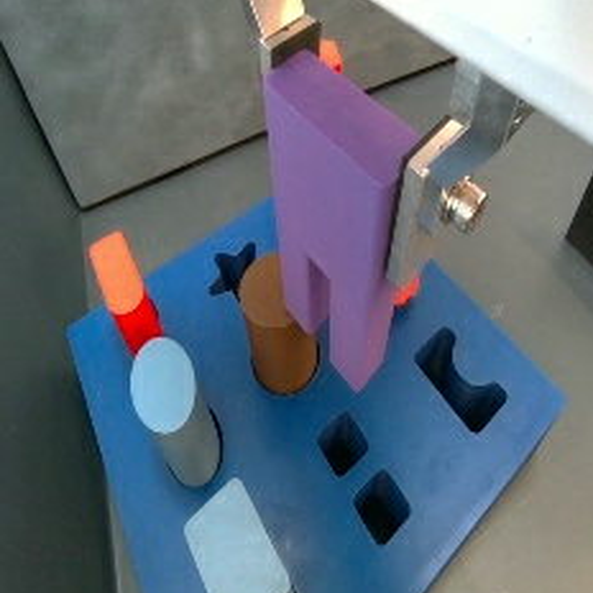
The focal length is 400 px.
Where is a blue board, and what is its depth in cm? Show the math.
Position in the image: (364, 497)
Edge pixels: (129, 537), (479, 311)
Size in pixels = √((479 − 129)² + (537 − 311)²) = 417 px
True size ≈ 22.8 cm
Distance from the camera = focal length × true size / size in pixels = 400 × 22.8 / 417 = 21.9 cm
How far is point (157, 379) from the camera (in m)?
0.19
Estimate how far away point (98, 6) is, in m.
0.40
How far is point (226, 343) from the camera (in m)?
0.26
